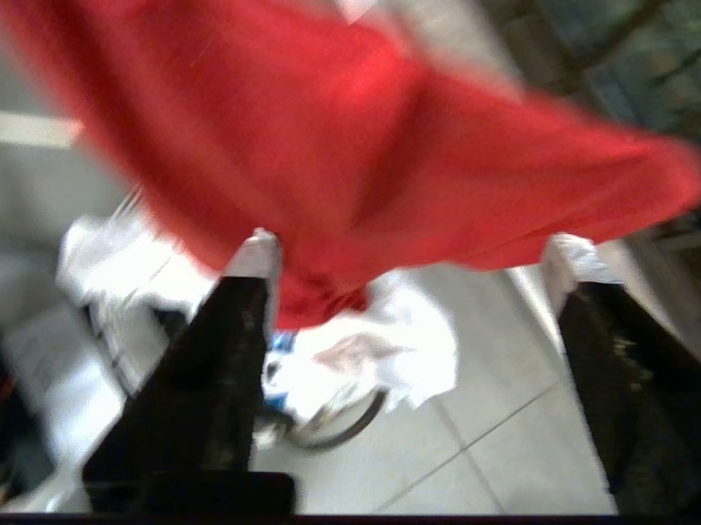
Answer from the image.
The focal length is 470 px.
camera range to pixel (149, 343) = 61.6 cm.
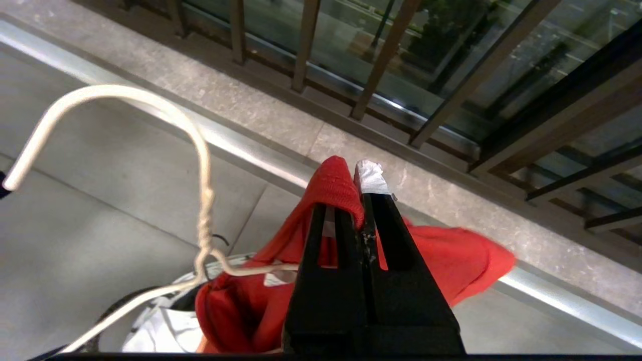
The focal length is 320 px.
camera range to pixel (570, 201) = 67.1 cm.
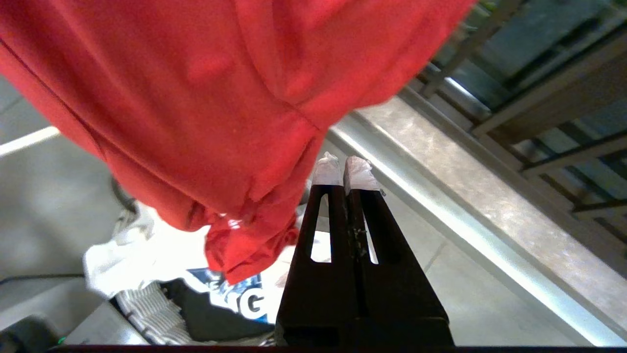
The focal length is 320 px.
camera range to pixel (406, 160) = 72.2 cm.
